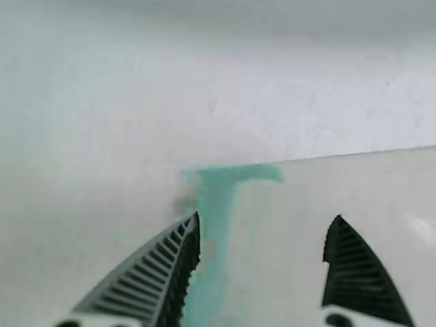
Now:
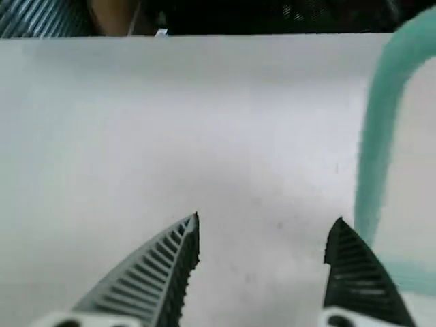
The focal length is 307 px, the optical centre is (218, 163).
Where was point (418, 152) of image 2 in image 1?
out of view
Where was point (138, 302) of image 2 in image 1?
on the gripper
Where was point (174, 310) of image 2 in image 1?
on the gripper
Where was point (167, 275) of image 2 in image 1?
on the gripper
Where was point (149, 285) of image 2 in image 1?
on the gripper
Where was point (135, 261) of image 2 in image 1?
on the gripper
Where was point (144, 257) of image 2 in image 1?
on the gripper
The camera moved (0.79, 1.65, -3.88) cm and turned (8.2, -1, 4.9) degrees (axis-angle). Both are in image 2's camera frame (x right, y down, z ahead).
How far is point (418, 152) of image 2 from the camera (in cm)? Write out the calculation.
Match in image 1: out of view, so can't triangulate
Estimated depth ≈ 30.7 cm
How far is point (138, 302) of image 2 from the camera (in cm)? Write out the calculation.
Match in image 1: it moves with the camera, so can't triangulate
Estimated depth ≈ 8.5 cm
